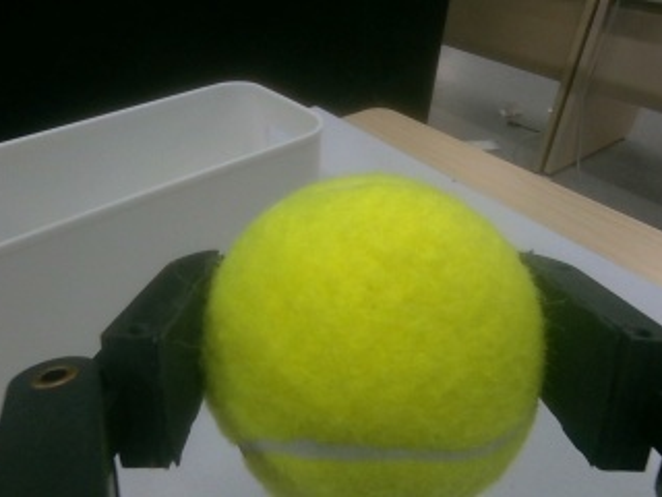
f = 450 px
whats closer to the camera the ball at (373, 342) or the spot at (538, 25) ball at (373, 342)
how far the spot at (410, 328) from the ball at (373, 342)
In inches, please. 0.2
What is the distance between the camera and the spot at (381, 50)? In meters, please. 1.326
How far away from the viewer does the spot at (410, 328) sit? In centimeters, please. 6.0
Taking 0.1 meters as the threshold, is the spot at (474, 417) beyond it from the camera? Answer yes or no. No
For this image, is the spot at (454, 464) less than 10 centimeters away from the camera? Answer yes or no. Yes
